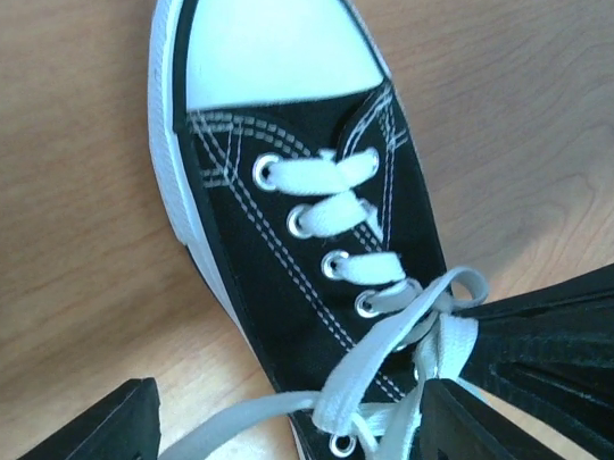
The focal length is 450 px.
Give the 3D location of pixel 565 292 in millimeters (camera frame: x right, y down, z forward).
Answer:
(73, 18, 127)

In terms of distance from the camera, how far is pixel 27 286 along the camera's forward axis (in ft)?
0.408

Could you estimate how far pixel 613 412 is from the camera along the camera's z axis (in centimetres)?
12.9

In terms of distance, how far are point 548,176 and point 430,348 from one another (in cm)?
15.0

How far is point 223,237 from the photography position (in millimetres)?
123

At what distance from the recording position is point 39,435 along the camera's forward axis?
122mm

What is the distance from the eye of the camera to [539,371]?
0.446 feet

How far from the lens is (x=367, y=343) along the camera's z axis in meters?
0.117

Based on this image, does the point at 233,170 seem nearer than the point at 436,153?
Yes

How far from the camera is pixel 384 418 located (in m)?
0.124

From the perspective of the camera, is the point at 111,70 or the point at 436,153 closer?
the point at 111,70

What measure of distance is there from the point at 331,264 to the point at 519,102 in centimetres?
16.1

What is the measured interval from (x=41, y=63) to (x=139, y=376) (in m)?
0.101

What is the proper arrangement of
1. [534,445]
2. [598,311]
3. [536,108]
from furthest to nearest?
[536,108] → [598,311] → [534,445]

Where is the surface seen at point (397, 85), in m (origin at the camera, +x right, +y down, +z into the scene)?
(0.039, -0.062, 0.195)

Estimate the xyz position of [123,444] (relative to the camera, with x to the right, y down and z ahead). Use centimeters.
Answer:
(-3.4, 3.9, 7.8)

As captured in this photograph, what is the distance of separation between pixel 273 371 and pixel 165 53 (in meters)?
0.094

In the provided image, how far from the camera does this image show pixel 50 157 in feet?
0.428

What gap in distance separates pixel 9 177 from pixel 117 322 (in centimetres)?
5.3

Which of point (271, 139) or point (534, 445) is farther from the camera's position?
point (271, 139)

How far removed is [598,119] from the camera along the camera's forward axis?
0.862 ft

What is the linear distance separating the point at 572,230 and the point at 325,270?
0.180 meters

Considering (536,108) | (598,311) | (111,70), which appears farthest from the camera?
(536,108)
